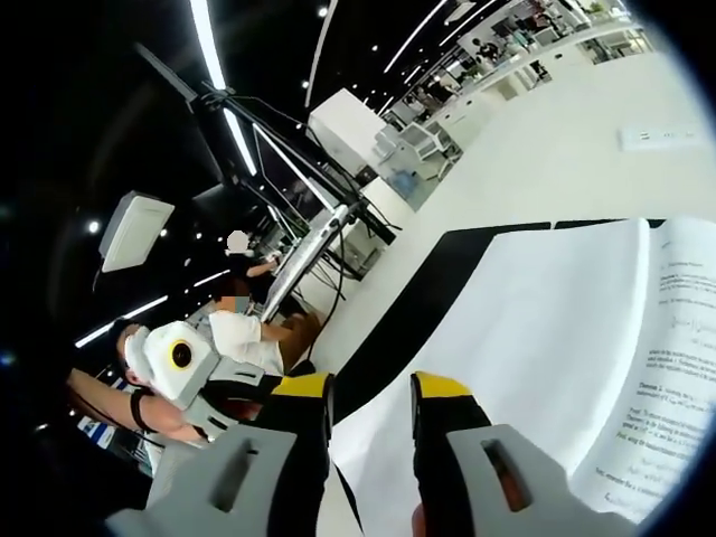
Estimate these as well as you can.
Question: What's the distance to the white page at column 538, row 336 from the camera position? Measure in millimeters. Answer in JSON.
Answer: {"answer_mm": 126}

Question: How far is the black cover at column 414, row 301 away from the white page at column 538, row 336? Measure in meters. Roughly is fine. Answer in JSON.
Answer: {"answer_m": 0.17}

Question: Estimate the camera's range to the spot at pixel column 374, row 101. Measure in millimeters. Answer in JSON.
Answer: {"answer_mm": 4177}

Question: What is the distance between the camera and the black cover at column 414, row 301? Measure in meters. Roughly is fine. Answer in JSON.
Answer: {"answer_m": 0.29}

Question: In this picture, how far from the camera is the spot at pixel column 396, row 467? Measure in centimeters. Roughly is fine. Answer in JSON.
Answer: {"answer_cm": 13}

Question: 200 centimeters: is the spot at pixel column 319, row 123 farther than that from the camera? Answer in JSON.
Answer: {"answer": true}

